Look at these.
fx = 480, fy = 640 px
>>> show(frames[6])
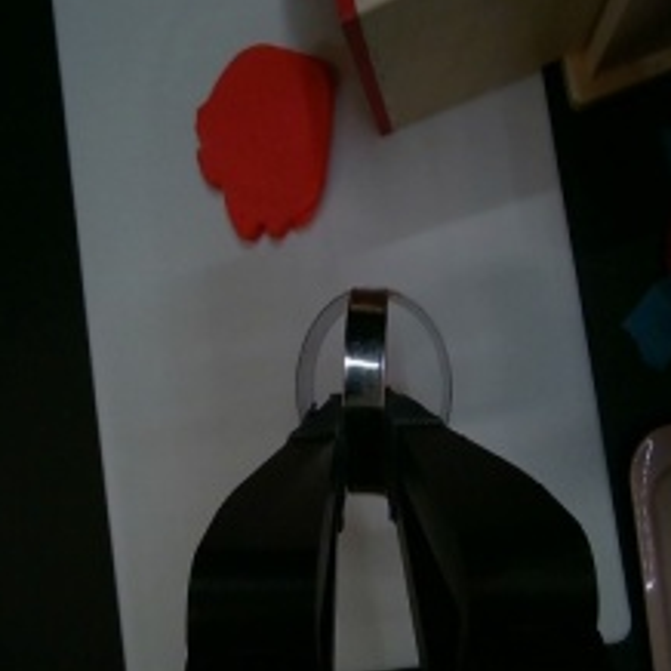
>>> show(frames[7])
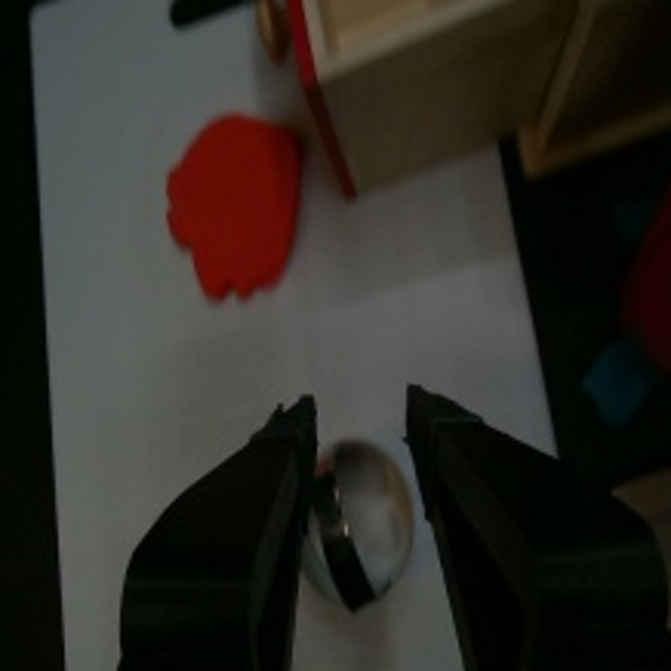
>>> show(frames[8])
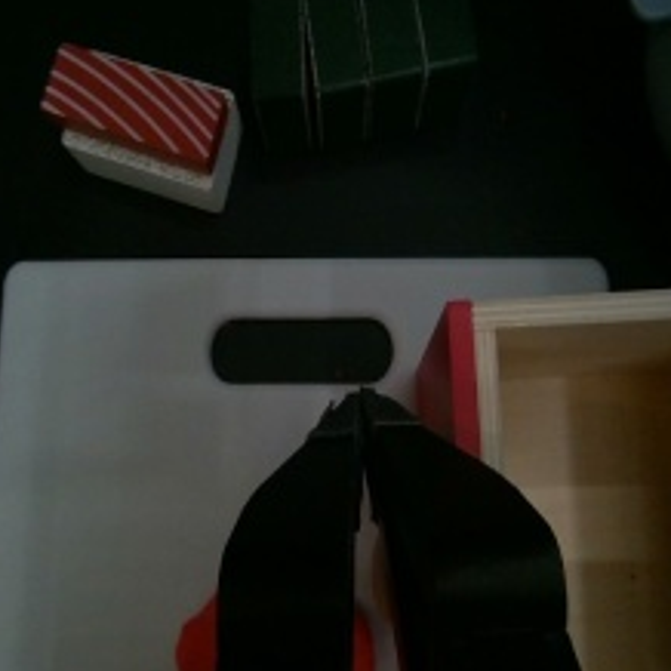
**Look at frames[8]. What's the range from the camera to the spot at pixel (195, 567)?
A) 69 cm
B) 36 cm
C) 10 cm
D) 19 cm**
D)

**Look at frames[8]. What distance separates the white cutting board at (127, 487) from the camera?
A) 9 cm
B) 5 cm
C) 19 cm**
C)

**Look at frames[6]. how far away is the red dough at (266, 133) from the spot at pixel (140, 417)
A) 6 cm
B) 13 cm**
B)

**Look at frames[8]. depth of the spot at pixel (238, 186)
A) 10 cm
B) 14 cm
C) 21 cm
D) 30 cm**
C)

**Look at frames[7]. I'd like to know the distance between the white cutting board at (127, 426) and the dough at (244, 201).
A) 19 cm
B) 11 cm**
B)

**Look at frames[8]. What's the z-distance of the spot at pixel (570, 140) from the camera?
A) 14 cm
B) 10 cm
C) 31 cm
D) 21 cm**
D)

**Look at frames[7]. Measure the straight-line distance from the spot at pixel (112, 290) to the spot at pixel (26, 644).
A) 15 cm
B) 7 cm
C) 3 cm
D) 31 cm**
A)

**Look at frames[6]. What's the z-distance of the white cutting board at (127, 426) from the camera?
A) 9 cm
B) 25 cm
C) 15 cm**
B)

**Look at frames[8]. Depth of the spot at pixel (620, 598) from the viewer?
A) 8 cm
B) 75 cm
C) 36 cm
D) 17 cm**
D)

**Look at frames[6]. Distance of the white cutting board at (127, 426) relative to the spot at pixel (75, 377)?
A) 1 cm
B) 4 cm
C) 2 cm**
B)

